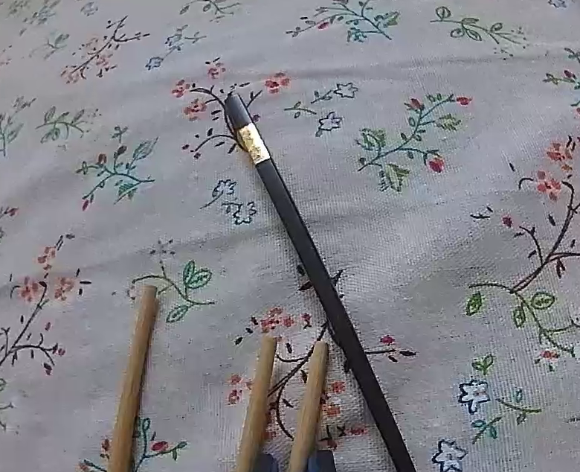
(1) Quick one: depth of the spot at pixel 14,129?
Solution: About 22.5 cm
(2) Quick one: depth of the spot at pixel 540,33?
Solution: About 17.5 cm
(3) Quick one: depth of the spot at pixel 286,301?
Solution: About 14.1 cm
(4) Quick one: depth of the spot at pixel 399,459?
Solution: About 10.8 cm
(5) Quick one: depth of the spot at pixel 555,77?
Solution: About 16.2 cm
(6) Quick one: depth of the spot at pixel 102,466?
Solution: About 12.8 cm
